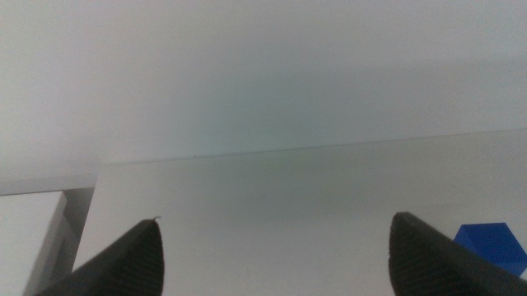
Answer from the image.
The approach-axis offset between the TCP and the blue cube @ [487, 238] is 226 millimetres.
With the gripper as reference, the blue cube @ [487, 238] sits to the right.
